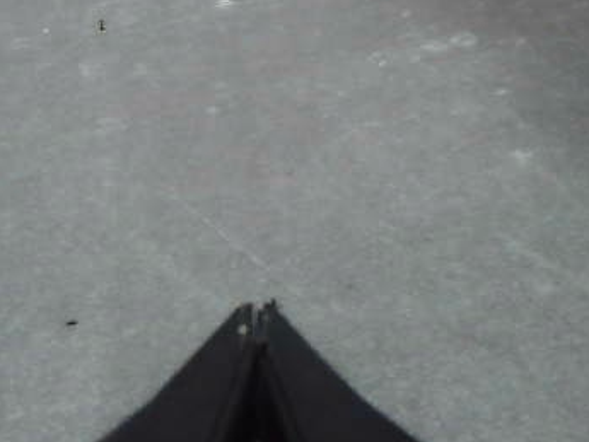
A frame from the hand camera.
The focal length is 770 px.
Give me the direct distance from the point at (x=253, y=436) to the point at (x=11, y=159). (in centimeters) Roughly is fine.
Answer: Around 27 cm.
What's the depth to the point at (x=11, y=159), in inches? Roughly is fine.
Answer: Around 14 in.
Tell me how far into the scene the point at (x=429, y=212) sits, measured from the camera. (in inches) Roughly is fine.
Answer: Around 12 in.
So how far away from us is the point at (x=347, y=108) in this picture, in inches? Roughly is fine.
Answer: Around 15 in.
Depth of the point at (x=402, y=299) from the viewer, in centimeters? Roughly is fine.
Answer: Around 28 cm.
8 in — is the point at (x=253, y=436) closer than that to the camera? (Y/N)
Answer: Y.
